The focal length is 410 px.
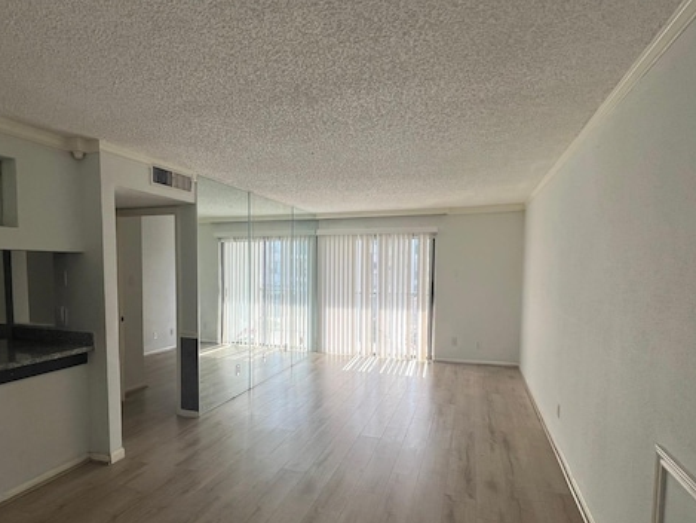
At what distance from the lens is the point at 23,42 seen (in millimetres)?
1640

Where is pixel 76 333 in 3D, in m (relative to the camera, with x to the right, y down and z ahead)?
(-2.11, 0.56, 2.95)

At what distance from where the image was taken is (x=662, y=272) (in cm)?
170

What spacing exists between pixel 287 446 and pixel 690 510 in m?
2.66

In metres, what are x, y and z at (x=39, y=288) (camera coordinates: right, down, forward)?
(-2.47, 0.22, 3.04)

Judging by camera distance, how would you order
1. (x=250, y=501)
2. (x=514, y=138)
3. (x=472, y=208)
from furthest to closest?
(x=472, y=208) > (x=514, y=138) > (x=250, y=501)

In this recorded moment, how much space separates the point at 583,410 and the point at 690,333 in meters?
1.46

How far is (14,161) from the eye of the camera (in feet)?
8.34

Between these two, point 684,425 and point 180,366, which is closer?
point 684,425

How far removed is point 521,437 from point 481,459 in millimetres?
705

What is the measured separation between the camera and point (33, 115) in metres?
2.42

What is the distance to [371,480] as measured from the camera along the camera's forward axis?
2854 mm

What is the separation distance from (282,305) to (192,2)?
5.02 m

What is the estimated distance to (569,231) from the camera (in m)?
3.40

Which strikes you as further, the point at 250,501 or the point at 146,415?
the point at 146,415

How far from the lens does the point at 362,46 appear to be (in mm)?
1801

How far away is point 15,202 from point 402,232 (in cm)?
531

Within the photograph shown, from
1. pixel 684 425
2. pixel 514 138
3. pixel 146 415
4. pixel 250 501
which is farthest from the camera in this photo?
pixel 146 415

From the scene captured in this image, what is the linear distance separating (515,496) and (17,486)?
334cm

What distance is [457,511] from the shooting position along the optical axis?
253cm

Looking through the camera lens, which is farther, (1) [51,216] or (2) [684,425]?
(1) [51,216]

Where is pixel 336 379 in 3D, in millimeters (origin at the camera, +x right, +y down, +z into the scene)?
(-183, 1634, 5540)

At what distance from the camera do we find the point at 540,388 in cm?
436
